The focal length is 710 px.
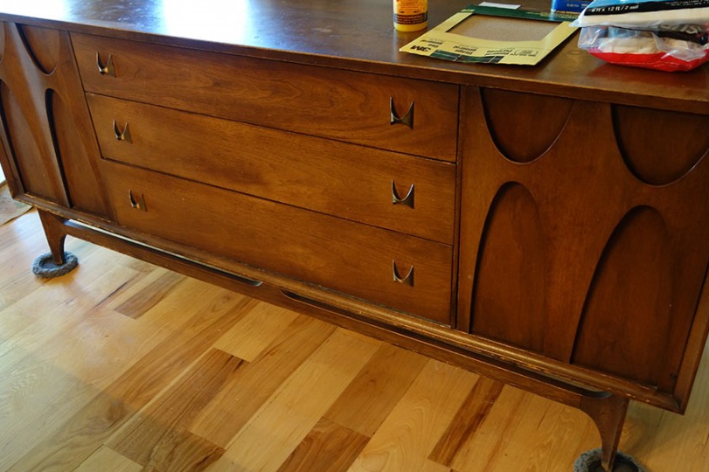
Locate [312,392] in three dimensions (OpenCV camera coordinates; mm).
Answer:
(-97, 361, 1618)

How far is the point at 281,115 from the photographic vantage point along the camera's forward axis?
133cm

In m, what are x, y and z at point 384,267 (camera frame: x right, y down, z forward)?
(0.06, 0.06, 1.39)

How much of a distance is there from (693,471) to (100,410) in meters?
1.26

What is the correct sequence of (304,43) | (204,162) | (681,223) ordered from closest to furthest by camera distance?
(681,223) → (304,43) → (204,162)

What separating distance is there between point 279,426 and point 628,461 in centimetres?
72

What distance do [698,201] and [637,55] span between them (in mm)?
226

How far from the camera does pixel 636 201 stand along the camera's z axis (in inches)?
42.1

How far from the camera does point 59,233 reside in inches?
79.1

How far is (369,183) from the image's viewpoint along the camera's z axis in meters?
1.30

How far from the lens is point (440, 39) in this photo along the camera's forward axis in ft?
3.94

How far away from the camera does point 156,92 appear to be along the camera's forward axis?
147cm

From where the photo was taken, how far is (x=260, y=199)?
1478 mm

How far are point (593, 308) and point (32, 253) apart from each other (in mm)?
1712

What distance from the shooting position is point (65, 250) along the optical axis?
7.09ft

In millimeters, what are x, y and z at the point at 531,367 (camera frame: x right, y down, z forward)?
(329, 246, 1330)

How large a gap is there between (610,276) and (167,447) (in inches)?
37.7

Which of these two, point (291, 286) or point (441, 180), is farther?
point (291, 286)

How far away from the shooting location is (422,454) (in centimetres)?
145

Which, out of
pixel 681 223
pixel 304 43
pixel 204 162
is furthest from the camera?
pixel 204 162

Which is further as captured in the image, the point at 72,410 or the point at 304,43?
the point at 72,410

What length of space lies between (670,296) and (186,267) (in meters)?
1.11

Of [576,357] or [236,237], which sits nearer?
[576,357]
